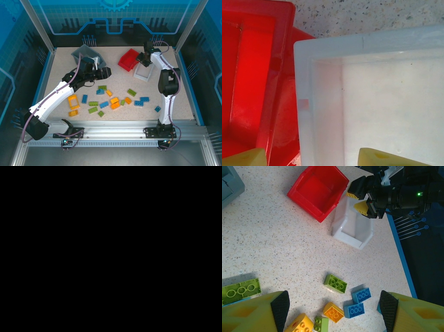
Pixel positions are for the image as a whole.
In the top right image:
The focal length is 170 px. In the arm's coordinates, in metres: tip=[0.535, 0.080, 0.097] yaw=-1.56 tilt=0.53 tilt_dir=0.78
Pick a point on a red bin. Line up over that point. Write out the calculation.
Red bin: at (223, 74)
Where the gripper would land: (316, 151)
Error right in the image: about -0.130 m
Error up in the image: about 0.048 m
Image right, in the arm's axes = (cos(yaw), sin(yaw)) = (cos(-1.56), sin(-1.56)) = (0.011, -1.000)
Image up, in the arm's axes = (-sin(yaw), cos(yaw)) = (1.000, 0.011)
Move = error right * image right + error up * image up = -0.130 * (0.011, -1.000) + 0.048 * (1.000, 0.011) = (0.047, 0.131) m
Goal = tip + move = (0.535, 0.080) + (0.047, 0.131) = (0.582, 0.211) m
Length of the move = sqrt(0.047^2 + 0.131^2) = 0.139 m
Already lined up (within 0.02 m)? 0.139 >= 0.02, so no
